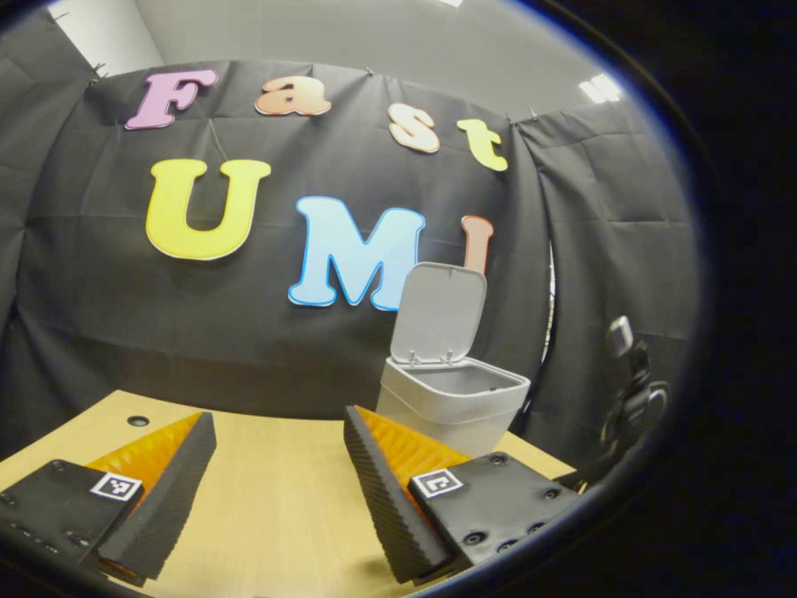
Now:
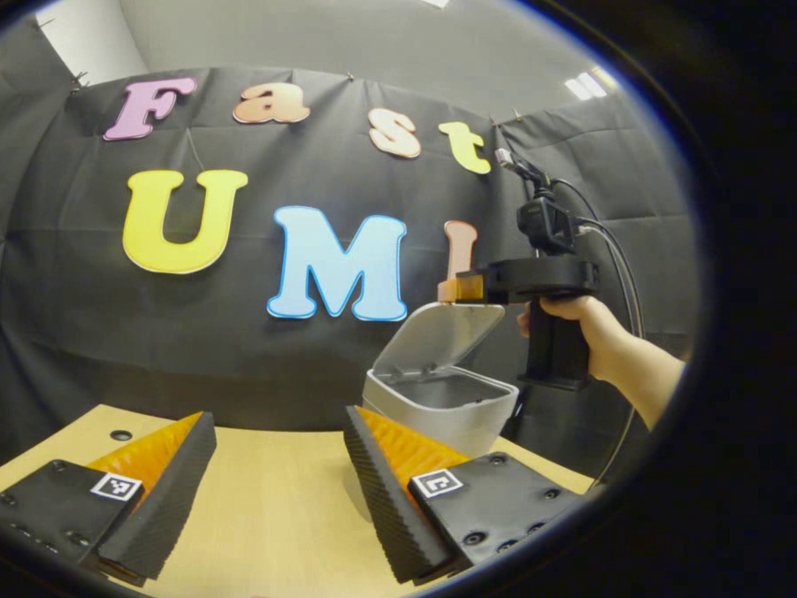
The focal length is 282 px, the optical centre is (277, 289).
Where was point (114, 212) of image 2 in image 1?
[137, 199]
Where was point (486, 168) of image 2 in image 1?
[503, 165]
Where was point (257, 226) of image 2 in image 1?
[280, 215]
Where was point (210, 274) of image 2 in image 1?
[233, 261]
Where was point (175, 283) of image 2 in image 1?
[197, 269]
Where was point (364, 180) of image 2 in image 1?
[385, 173]
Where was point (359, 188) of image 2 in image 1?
[380, 181]
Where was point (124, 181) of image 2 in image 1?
[147, 169]
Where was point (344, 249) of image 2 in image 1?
[364, 240]
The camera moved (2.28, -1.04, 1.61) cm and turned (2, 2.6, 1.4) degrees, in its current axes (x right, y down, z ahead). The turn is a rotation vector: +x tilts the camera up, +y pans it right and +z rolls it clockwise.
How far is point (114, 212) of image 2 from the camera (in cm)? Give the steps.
Same point in image 1: (137, 199)
Lens distortion: too large to triangulate
Estimated depth ≈ 72.3 cm
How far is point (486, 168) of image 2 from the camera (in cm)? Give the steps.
Same point in image 1: (503, 165)
Lens distortion: too large to triangulate
Estimated depth ≈ 88.4 cm
